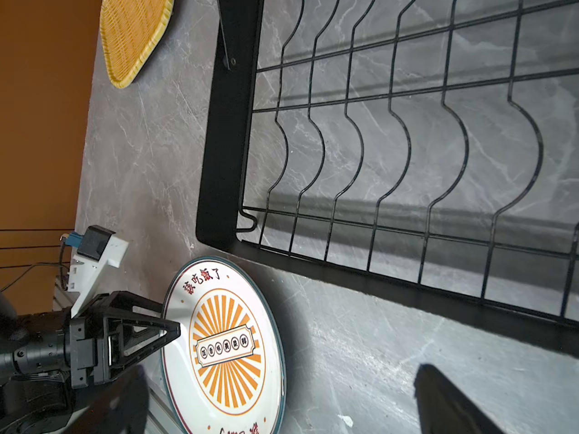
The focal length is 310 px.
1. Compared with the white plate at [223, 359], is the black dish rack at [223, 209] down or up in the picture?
up
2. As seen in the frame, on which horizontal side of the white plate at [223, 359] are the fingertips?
right
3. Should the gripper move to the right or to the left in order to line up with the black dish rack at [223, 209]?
left
